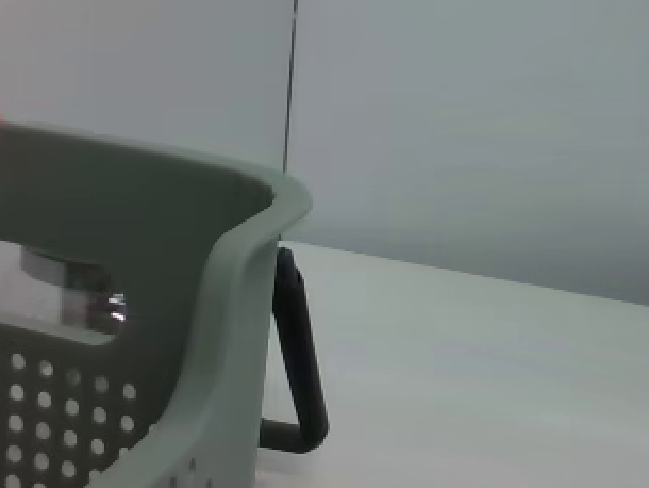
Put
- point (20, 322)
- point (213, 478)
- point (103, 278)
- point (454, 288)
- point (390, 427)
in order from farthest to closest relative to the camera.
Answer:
1. point (454, 288)
2. point (390, 427)
3. point (103, 278)
4. point (20, 322)
5. point (213, 478)

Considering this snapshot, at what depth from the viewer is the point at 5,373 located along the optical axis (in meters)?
0.416

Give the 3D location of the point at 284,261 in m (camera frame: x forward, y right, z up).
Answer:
(0.567, -0.018, -0.007)

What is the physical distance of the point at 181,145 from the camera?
2.685 ft

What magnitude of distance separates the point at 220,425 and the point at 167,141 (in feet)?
1.636

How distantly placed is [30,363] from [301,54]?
0.560 meters

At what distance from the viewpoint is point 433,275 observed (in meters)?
0.901

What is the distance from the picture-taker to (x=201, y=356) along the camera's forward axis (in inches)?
11.50

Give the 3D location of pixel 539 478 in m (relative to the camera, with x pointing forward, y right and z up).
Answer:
(0.618, 0.102, -0.111)

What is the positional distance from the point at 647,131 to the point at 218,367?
25.59 inches

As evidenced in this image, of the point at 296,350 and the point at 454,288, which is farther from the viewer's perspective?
the point at 454,288

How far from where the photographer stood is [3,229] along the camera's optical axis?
1.329 ft

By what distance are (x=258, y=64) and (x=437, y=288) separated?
199 millimetres

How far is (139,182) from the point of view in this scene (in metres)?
0.382

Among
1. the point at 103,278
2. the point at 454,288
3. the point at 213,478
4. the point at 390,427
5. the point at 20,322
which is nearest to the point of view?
the point at 213,478

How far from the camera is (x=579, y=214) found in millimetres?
913

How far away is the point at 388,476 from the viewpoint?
24.08 inches

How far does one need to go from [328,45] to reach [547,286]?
236mm

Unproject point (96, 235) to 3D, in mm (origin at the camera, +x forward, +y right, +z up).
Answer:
(393, -67, 3)

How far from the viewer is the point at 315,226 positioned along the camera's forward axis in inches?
38.36

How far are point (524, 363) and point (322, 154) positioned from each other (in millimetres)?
270

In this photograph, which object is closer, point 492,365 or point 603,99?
point 492,365
